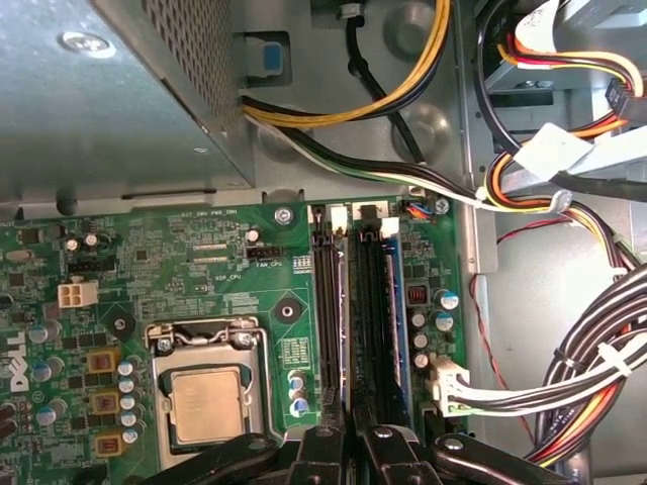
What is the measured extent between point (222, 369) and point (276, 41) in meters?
0.156

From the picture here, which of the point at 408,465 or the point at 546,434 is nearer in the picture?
the point at 408,465

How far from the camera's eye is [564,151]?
11.2cm

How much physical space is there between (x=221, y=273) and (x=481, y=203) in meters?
0.119

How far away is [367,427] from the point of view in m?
0.109

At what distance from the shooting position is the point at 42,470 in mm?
178

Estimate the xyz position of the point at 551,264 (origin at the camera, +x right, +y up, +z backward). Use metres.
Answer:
(0.118, -0.008, -0.204)

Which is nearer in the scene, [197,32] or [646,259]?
[197,32]

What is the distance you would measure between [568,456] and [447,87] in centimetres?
16.5

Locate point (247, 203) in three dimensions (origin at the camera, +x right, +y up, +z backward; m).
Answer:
(-0.035, 0.021, -0.190)

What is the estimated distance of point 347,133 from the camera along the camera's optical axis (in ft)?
0.642

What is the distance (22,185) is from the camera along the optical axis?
14.6cm

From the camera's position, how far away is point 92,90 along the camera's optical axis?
6.8cm

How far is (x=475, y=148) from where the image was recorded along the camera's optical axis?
19.3cm

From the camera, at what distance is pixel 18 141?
9.4 cm

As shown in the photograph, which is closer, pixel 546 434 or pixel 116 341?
pixel 546 434

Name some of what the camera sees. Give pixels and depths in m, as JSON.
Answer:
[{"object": "CPU socket", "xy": [202, 399], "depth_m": 0.176}, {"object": "green motherboard", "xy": [153, 272], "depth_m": 0.180}, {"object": "metal power supply box", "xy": [101, 102], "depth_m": 0.074}]

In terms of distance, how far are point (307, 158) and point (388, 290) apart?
0.075m
